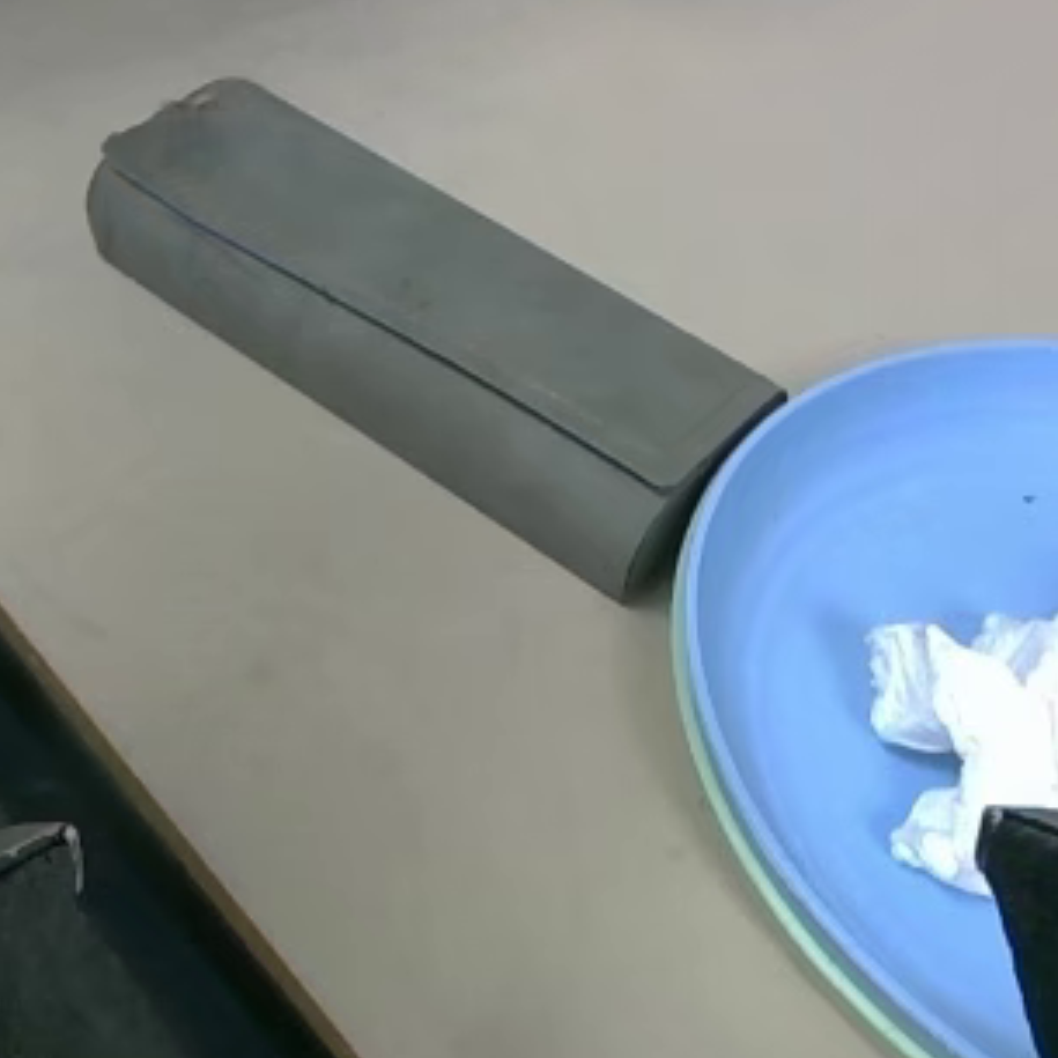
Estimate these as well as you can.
> What is the depth value of the grey rectangular hard case?
A) 3.2 cm
B) 27.3 cm
C) 6.6 cm
D) 13.4 cm
B
> Test: the grey rectangular hard case width greater than 10 cm?
A) No
B) Yes
A
> Compute the depth of the mint green plate in camera coordinates.
A) 35.0 cm
B) 20.8 cm
B
